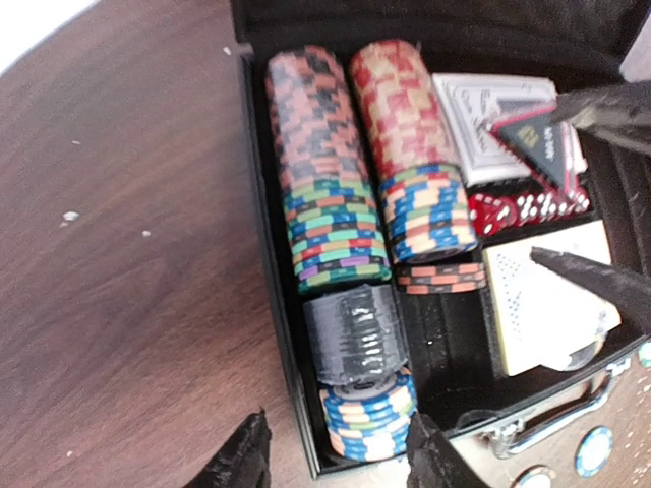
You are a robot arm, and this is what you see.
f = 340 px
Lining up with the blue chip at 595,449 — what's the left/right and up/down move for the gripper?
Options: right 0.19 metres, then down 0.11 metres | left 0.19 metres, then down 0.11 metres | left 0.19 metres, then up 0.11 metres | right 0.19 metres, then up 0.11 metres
right 0.19 metres, then down 0.11 metres
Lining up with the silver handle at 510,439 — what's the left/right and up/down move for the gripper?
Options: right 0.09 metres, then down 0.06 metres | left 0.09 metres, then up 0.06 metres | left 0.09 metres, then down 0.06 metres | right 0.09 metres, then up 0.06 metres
right 0.09 metres, then down 0.06 metres
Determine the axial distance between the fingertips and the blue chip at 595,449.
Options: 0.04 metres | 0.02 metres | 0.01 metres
0.04 metres
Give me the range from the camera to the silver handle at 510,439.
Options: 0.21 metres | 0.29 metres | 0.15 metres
0.15 metres
